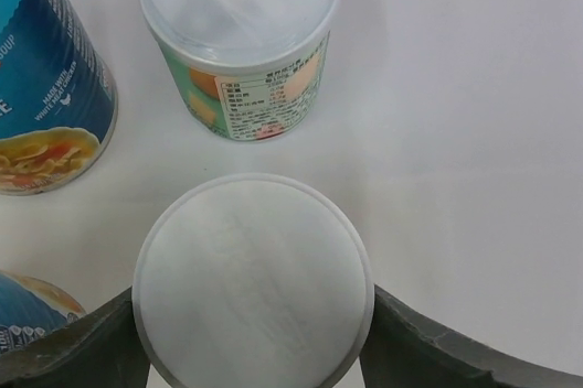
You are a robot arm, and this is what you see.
Is the small can at x=12, y=95 less than 200 mm from the gripper's fingertips? Yes
